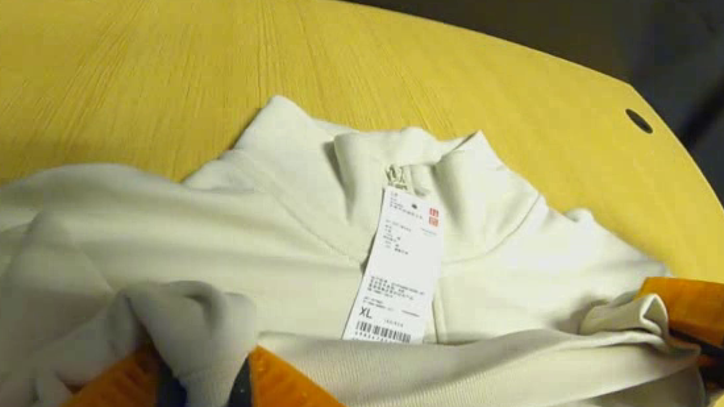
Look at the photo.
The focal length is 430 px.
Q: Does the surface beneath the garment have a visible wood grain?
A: Yes, it does.
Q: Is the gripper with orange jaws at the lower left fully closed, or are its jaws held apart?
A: Its jaws are held apart, with bunched fabric between them.
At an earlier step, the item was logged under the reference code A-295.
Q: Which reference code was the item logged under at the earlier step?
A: Reference code A-295
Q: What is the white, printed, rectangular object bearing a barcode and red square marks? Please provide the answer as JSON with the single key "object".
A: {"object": "clothing tag"}
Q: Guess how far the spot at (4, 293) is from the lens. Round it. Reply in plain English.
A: The camera is separated from the spot at (4, 293) by 11 centimeters.
